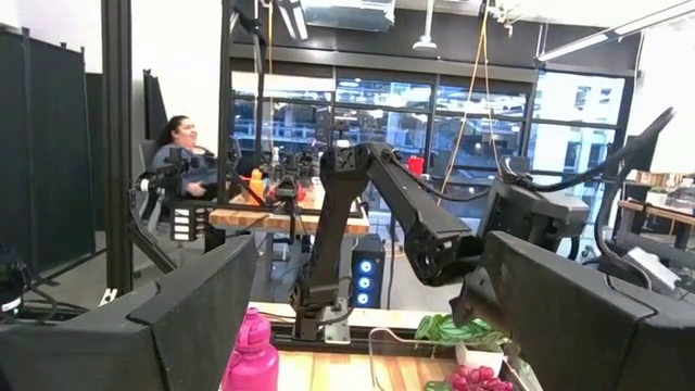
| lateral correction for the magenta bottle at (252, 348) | left |
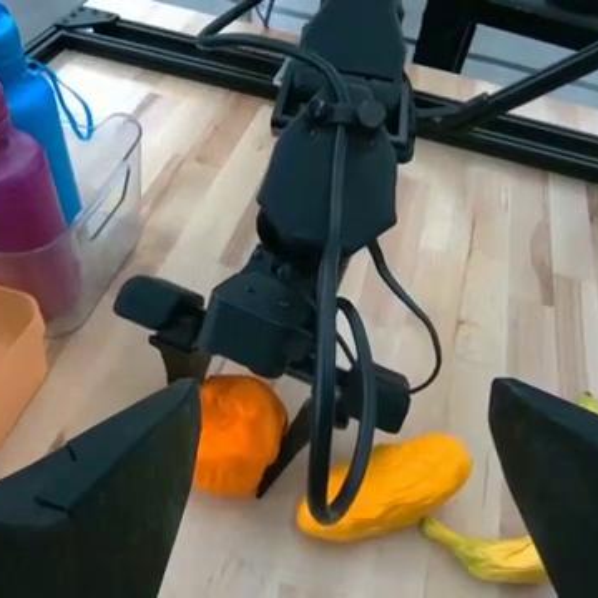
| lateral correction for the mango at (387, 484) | right |
